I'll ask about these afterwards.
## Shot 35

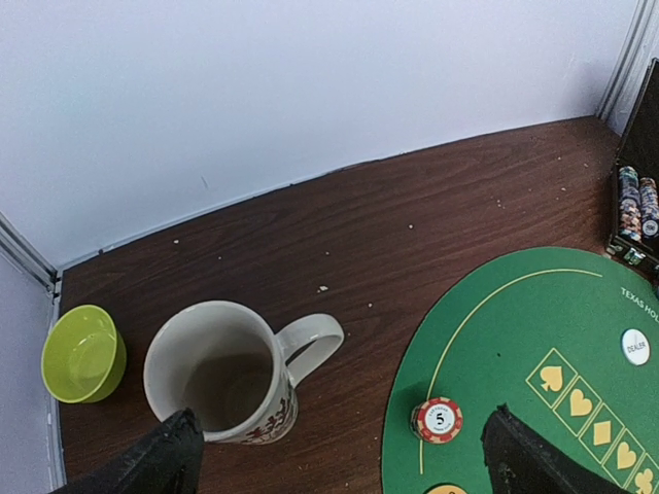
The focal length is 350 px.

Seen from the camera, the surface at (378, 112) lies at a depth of forty-five centimetres.
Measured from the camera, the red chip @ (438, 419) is twenty-seven centimetres away.
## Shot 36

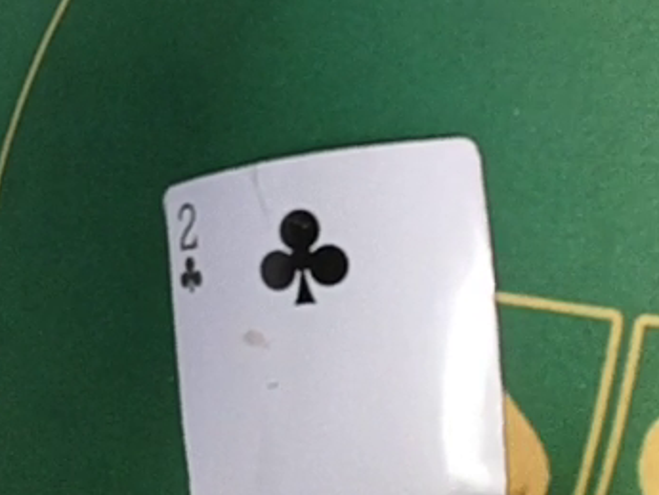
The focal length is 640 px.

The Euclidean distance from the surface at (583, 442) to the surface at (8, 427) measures twelve centimetres.
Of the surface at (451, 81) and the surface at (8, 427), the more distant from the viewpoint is the surface at (8, 427).
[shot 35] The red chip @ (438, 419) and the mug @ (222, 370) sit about twenty centimetres from each other.
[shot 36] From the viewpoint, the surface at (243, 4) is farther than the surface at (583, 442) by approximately two centimetres.
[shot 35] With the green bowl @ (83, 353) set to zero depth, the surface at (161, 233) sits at twelve centimetres.
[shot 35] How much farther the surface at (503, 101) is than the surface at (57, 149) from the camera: twenty-one centimetres.
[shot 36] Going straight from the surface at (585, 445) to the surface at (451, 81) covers six centimetres.
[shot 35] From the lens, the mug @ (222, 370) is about twenty-nine centimetres away.
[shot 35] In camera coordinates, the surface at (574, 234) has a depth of forty-two centimetres.
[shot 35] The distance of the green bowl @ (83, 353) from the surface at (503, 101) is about seventy-three centimetres.
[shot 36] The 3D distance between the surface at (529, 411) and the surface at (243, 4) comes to nine centimetres.
